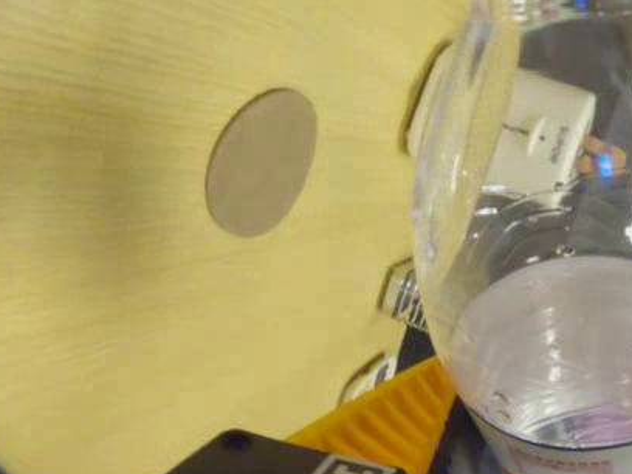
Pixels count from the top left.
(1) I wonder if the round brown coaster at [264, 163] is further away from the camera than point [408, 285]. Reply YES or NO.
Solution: NO
